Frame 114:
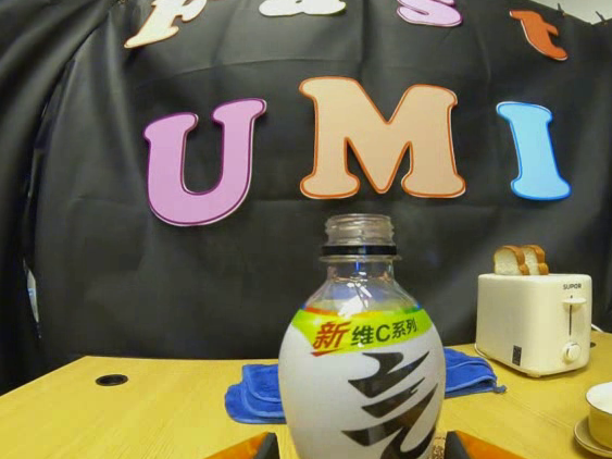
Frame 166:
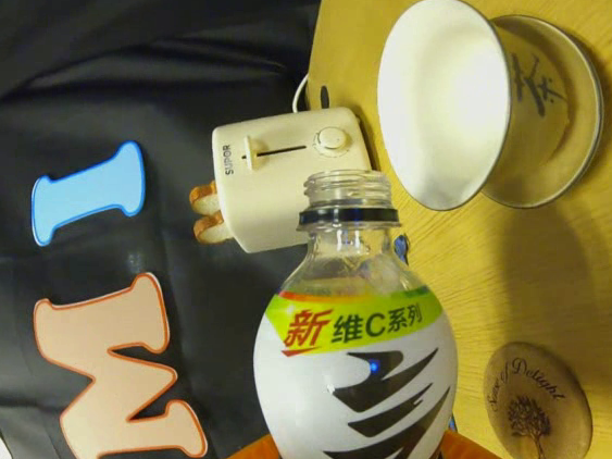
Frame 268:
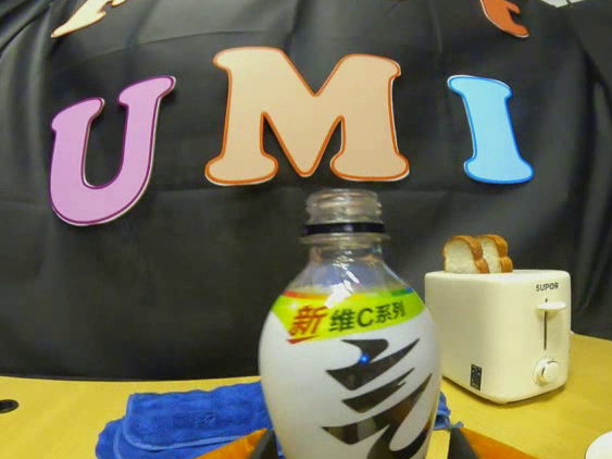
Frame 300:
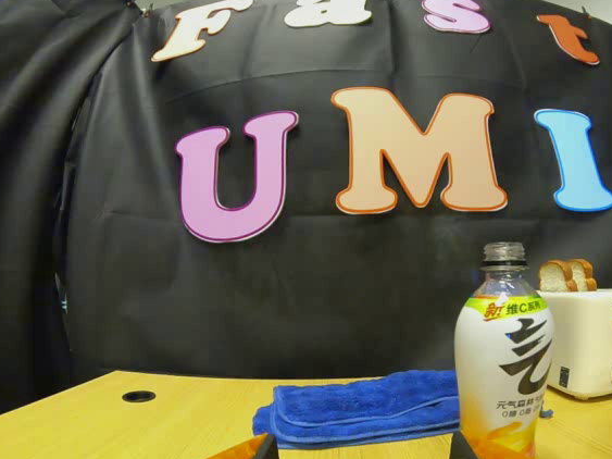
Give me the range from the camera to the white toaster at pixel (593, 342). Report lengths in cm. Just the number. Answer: 32.6
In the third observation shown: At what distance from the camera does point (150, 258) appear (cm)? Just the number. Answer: 61.0
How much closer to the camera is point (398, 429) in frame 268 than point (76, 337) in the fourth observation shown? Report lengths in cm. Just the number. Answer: 55.1
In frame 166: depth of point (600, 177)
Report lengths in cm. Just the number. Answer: 10.8
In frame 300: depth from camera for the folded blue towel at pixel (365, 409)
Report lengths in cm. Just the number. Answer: 35.7
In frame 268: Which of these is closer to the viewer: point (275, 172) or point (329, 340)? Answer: point (329, 340)
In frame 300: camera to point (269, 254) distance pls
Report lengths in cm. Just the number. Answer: 74.5
